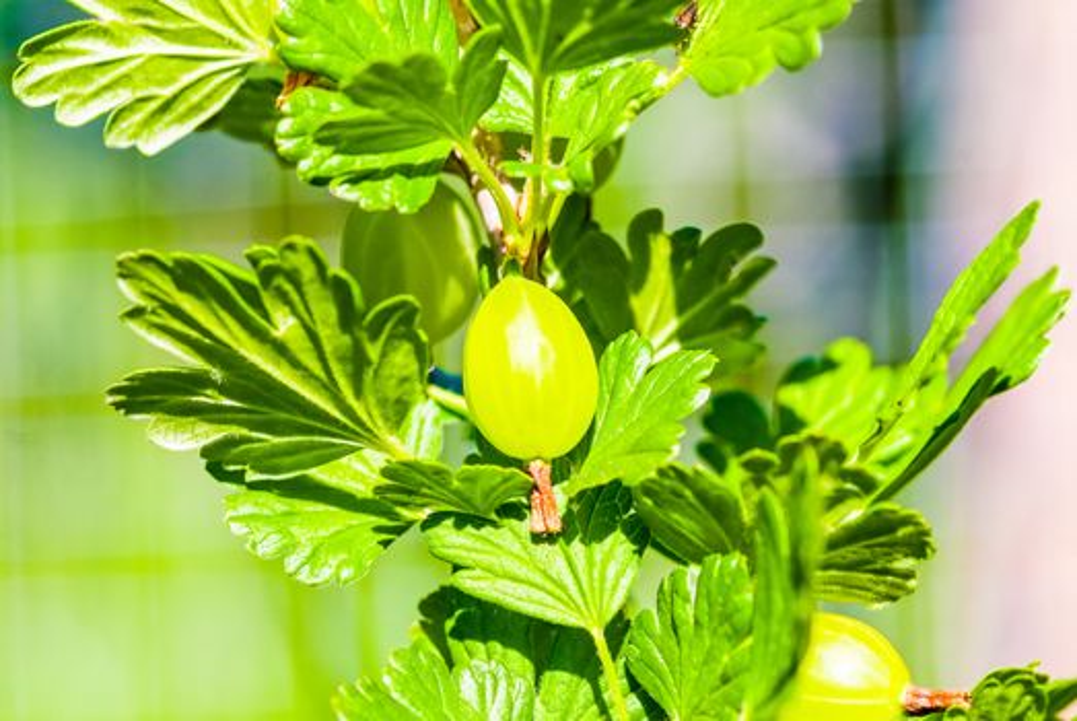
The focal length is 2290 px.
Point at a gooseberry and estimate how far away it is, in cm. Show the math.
Position in the image: (528, 371)
Opposite edges: (511, 277), (544, 458)
Size in pixels = √((544 − 511)² + (458 − 277)²) = 184 px
Actual size ≈ 2.0 cm
Distance = focal length × actual size / size in pixels = 2290 × 2.0 / 184 = 24.9 cm
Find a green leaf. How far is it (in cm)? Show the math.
Position in the image: (270, 359)
Opposite edges: (126, 322), (423, 396)
Size in pixels = √((423 − 126)² + (396 − 322)²) = 306 px
Actual size ≈ 3.3 cm
Distance = focal length × actual size / size in pixels = 2290 × 3.3 / 306 = 24.7 cm
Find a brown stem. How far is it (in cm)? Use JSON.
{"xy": [542, 499], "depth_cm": 25.4}
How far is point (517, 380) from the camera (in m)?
0.244
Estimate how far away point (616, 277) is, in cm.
28.9
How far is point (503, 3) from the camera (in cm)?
23.3
